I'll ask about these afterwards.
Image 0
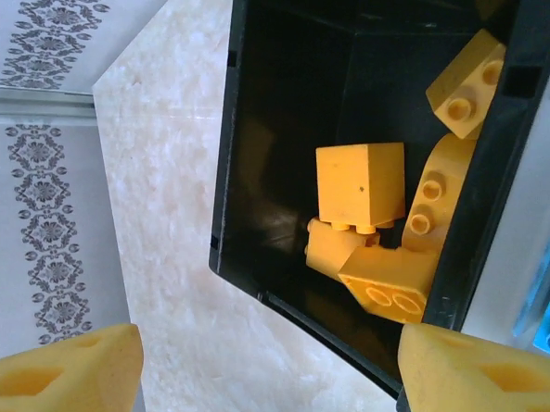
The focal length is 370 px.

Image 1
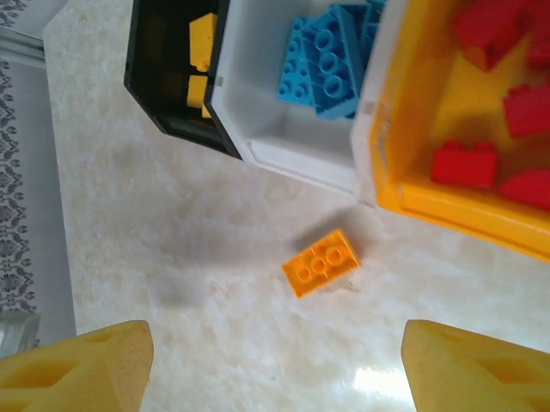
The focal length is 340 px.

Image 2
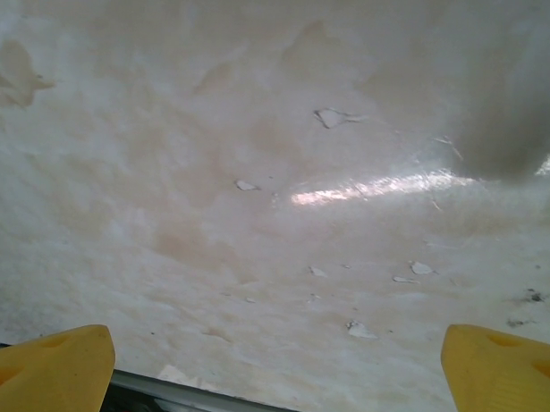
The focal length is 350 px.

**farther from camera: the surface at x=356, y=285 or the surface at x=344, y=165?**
the surface at x=356, y=285

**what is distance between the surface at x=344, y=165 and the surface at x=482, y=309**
8.5 cm

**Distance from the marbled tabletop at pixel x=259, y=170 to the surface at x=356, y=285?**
7.1 cm

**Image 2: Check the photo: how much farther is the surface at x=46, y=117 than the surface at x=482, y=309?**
4.1 cm

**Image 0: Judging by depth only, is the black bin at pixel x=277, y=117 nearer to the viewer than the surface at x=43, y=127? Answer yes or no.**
yes

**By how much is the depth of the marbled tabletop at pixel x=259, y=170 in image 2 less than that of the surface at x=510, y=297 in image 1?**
6.0 cm

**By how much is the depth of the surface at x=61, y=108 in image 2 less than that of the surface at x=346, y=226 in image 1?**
9.6 cm

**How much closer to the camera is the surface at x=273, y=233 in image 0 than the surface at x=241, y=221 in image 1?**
13.5 cm

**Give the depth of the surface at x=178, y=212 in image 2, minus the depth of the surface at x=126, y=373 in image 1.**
10.8 cm

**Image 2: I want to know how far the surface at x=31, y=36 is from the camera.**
15.7 cm

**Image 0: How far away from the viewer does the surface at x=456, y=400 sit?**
6.8 cm

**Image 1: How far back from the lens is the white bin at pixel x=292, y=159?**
24.7 cm

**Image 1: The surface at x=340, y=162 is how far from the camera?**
22.8 cm

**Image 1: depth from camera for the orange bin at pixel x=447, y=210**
18.7 cm

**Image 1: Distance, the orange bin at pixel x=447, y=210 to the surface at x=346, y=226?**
9.4 cm

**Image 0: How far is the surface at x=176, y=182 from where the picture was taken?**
37.1 cm

